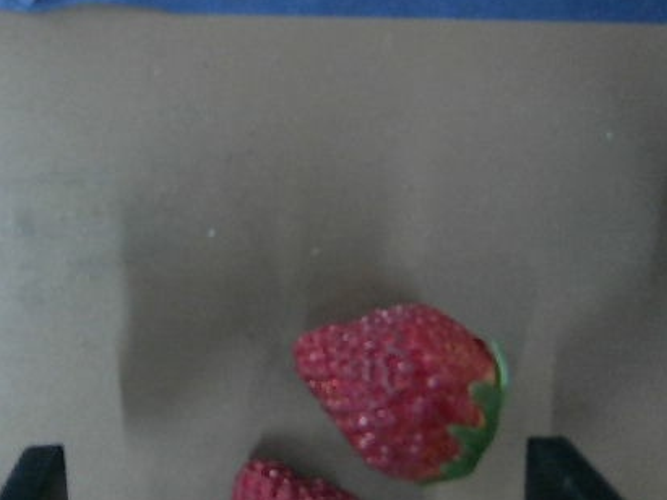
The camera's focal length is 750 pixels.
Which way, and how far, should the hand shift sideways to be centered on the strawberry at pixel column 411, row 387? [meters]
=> right by 0.019 meters
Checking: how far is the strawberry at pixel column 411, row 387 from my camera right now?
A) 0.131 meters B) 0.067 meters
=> A)
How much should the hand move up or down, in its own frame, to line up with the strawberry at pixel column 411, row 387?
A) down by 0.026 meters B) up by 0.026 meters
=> B)
